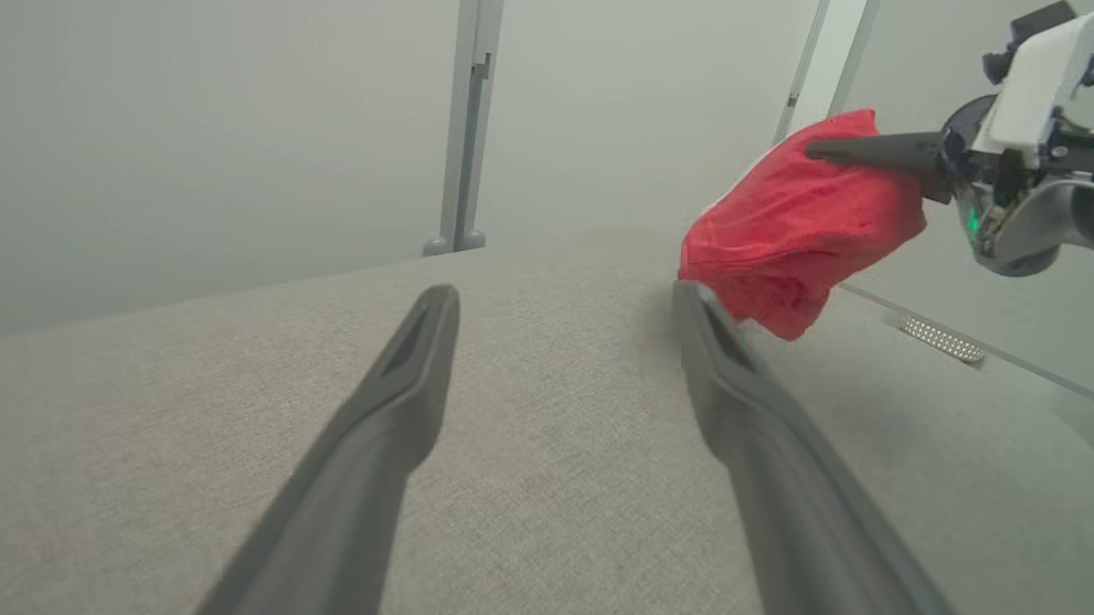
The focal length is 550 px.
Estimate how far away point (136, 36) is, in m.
0.470
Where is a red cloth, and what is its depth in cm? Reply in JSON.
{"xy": [813, 218], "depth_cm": 30.6}
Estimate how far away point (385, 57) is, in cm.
63.6
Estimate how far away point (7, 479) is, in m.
0.186
